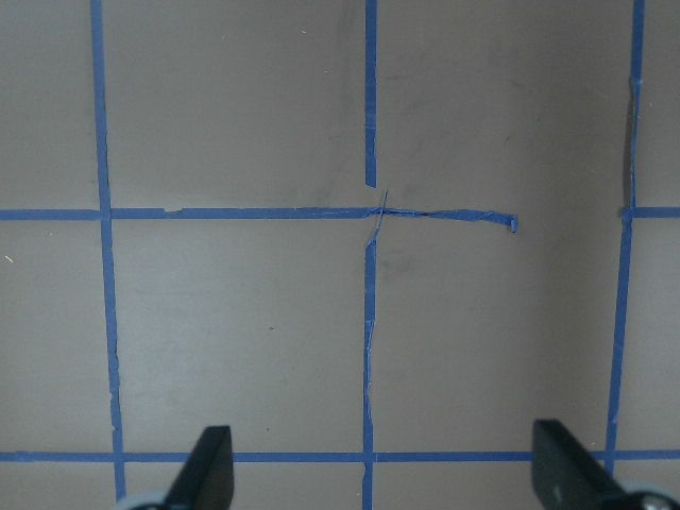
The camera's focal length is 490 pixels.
distance camera to point [465, 291]: 18.1 inches
point [592, 440] z distance from camera: 18.7 inches
viewer distance to point [591, 401]: 18.6 inches
camera depth of point [657, 360]: 18.4 inches
point [540, 150] distance from lens: 17.5 inches
lens-to-point [564, 232] distance: 17.9 inches
point [648, 419] range from camera: 18.6 inches
